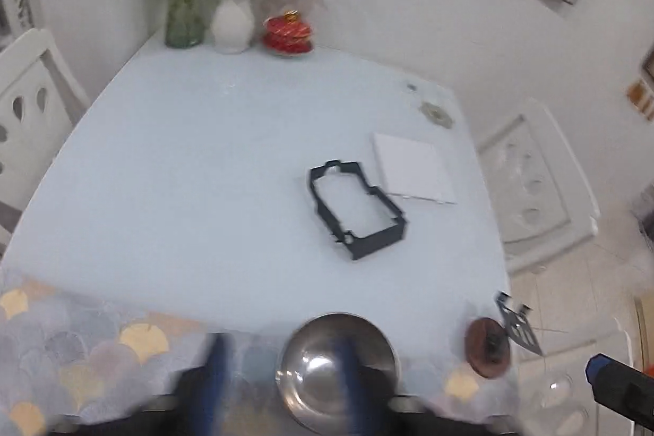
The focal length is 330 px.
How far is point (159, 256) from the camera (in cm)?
37.9
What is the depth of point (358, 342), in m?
0.31
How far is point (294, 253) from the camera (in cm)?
41.3
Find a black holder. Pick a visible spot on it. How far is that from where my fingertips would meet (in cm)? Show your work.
Where the fingertips would meet: at (281, 345), depth ≈ 13.1 cm
Black holder: at (368, 245), depth ≈ 40.9 cm
Ahead = object depth − fingertip depth = 40.9 − 13.1 = 27.8 cm
Right of the fingertips ≈ 11.0 cm
Down from the fingertips ≈ -5.3 cm
Distance = √(ahead² + right² + down²) = √(27.8² + 11.0² + (-5.3)²) = 30.4 cm
